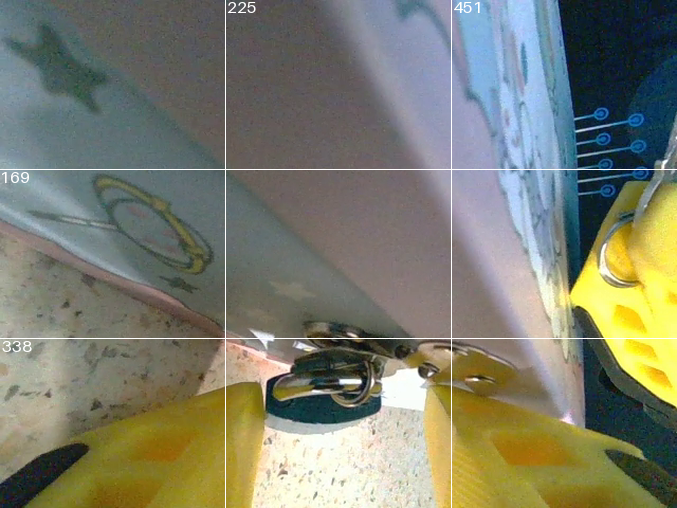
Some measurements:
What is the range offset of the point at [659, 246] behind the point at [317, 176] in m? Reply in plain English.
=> It's 0.041 meters farther away.
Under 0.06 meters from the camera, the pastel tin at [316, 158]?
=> yes
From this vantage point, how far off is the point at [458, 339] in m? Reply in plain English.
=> Roughly 0.057 meters.
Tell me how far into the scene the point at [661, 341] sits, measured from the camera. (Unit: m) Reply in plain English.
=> Depth: 0.083 meters.
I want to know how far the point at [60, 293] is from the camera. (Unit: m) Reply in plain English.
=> Depth: 0.074 meters.
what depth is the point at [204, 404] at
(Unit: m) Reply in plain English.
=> 0.078 meters from the camera.
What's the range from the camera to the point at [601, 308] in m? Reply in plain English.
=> That's 0.092 meters.
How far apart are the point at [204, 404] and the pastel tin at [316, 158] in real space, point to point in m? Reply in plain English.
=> Roughly 0.063 meters.
